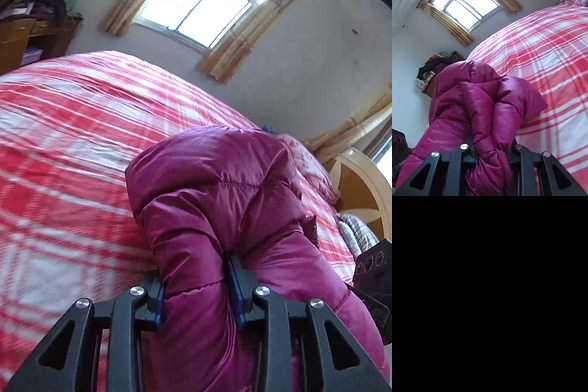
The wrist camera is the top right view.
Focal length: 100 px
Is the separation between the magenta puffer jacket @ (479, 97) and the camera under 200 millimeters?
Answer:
Yes.
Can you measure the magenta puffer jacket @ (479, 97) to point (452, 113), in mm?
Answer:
Straight line: 40 millimeters.
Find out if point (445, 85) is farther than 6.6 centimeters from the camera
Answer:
Yes.
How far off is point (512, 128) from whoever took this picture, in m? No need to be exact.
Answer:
0.09 meters from the camera.
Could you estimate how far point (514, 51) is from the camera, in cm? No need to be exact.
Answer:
32 centimeters, roughly.
